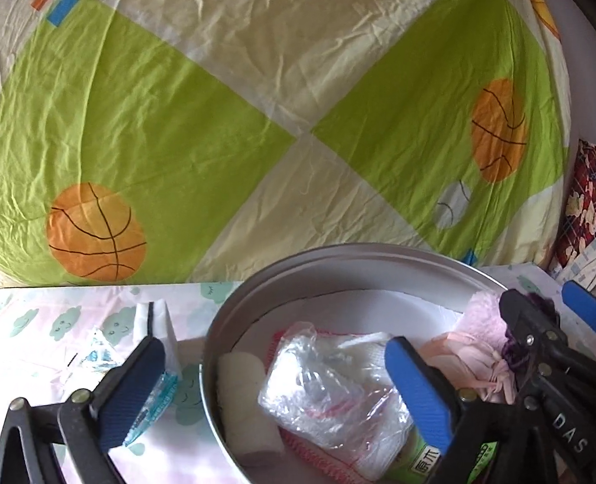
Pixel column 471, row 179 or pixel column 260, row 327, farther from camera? pixel column 471, row 179
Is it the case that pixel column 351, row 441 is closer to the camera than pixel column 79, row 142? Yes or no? yes
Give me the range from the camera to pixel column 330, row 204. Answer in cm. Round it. about 31 centimetres
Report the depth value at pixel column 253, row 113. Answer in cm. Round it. about 22 centimetres
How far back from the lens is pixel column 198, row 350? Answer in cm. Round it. about 22 centimetres
